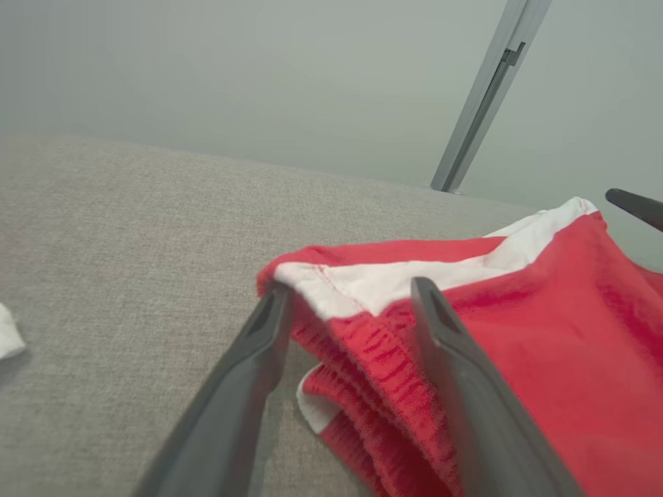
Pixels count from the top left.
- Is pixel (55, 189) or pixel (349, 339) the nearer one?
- pixel (349, 339)
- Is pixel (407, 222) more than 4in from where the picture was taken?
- yes
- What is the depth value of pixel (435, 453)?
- around 3.0in
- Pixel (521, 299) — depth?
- around 6.6in
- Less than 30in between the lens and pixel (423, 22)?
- yes
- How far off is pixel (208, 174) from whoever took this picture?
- around 10.4in
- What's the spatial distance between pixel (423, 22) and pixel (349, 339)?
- around 21.3in
